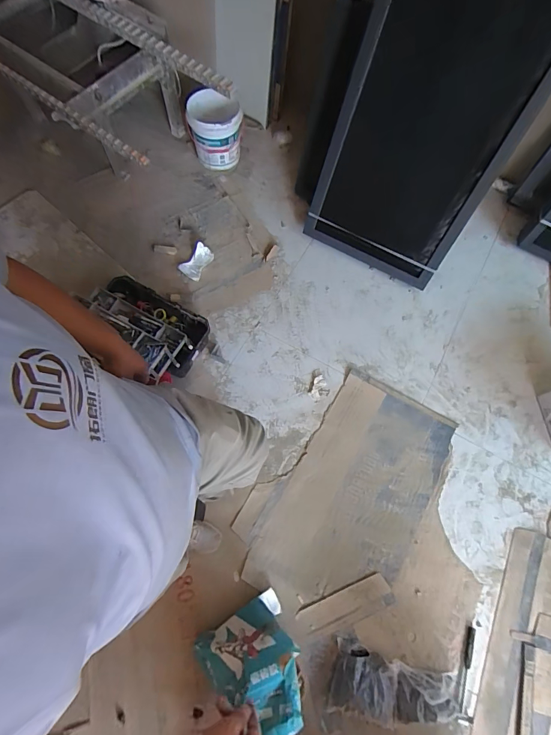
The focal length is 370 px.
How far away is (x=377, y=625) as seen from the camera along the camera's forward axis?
50.67 inches

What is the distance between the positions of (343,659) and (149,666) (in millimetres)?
643

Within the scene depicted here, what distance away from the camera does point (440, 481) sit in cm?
146.3

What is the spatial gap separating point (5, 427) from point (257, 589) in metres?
1.308

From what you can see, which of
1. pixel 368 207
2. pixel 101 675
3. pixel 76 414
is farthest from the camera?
pixel 368 207

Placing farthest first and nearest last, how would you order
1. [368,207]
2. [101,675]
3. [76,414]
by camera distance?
[368,207], [101,675], [76,414]

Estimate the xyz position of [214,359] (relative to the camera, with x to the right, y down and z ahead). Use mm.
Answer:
(-264, -33, 1619)

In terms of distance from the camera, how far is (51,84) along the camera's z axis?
58.84 inches

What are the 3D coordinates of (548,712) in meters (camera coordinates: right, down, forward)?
(0.874, 1.102, 1.193)

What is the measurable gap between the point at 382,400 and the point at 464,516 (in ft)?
1.726

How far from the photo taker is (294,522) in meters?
1.406

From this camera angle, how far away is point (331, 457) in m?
1.486

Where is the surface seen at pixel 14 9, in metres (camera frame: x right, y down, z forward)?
(-1.261, -1.724, 1.800)

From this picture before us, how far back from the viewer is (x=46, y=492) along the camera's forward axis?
0.232 m

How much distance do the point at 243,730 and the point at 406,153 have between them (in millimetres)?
1841

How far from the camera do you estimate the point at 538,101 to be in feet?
4.144

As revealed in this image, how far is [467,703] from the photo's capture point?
1202mm

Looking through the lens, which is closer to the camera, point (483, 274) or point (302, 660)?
point (302, 660)

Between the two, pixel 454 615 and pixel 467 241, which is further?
pixel 467 241

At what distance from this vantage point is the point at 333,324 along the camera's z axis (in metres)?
1.685

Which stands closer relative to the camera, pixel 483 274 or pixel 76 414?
pixel 76 414

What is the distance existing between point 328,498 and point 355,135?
1.468m

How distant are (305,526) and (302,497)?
10.5 cm
